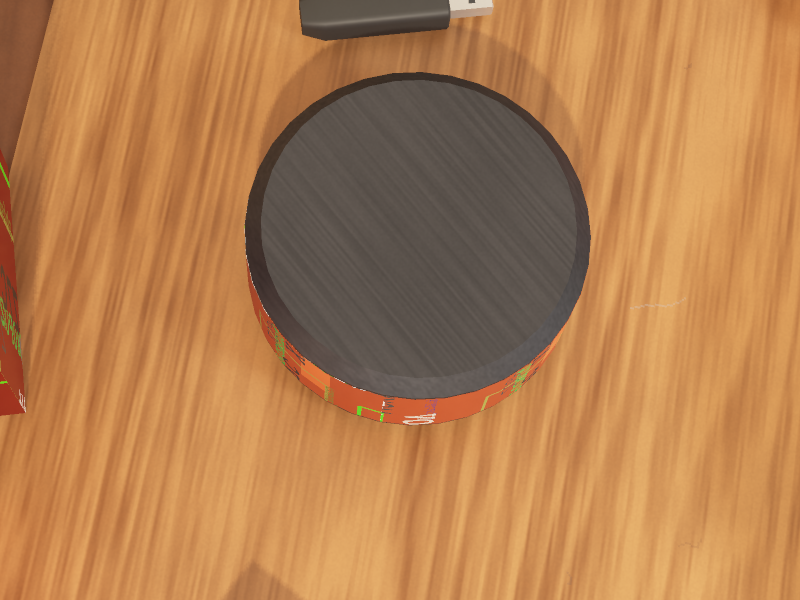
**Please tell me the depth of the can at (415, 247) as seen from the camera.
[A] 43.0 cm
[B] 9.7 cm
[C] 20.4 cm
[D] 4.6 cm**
[A] 43.0 cm

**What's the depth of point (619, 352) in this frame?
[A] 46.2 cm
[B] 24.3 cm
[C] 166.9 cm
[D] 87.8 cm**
[A] 46.2 cm

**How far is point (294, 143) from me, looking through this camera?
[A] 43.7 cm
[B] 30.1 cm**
[A] 43.7 cm

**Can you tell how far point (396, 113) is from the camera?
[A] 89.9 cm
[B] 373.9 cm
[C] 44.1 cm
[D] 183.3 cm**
[C] 44.1 cm

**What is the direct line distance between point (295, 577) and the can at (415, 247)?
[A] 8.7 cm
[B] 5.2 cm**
[A] 8.7 cm

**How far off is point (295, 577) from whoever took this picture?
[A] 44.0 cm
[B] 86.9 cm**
[A] 44.0 cm

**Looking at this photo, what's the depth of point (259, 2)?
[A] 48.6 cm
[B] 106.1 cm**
[A] 48.6 cm

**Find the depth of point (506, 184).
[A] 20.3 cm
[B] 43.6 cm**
[B] 43.6 cm

